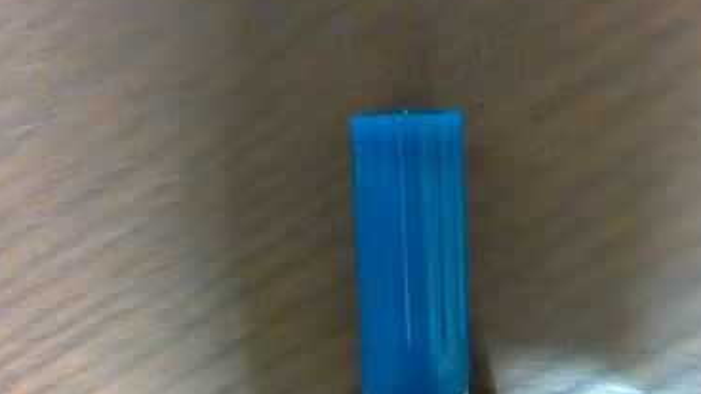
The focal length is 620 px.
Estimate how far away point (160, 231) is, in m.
0.095
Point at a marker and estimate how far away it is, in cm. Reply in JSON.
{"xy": [404, 141], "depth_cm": 7.9}
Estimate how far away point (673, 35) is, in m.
0.081
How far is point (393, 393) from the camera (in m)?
0.084
